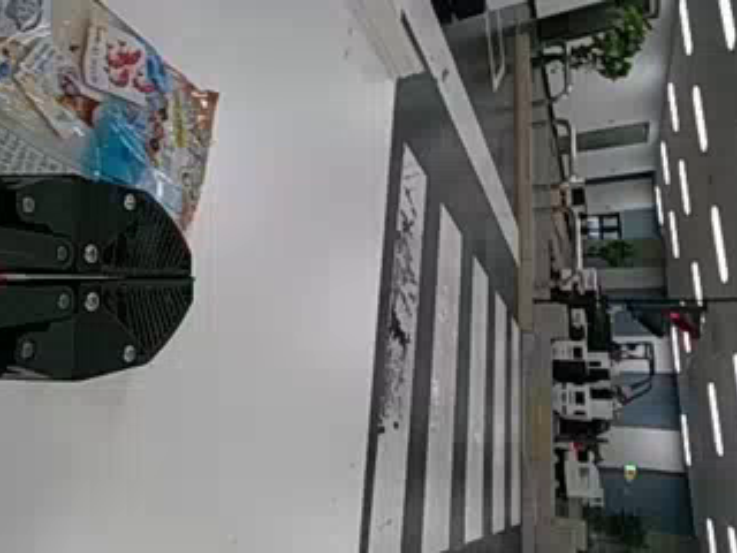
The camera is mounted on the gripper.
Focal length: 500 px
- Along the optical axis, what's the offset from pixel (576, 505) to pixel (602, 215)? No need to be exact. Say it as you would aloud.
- five hundred sixty-three centimetres
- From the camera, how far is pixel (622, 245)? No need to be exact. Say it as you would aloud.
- one thousand four hundred nine centimetres
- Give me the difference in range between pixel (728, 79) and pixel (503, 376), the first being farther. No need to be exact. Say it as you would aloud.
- one hundred sixty-two centimetres
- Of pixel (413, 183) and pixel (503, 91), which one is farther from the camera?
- pixel (503, 91)
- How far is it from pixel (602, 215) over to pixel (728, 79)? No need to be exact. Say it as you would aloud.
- seven hundred fifty-nine centimetres
